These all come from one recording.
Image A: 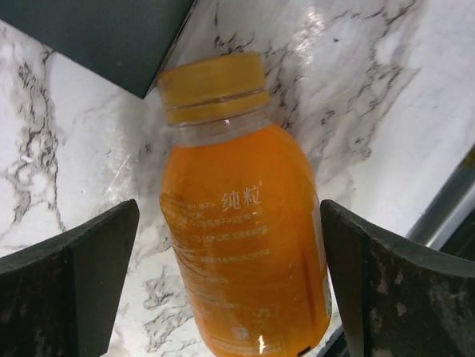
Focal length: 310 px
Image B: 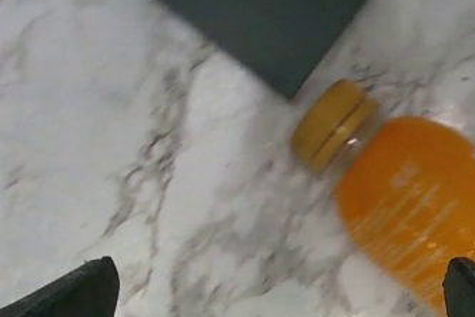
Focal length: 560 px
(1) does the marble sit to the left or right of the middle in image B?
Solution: Left
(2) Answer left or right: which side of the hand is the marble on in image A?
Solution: Right
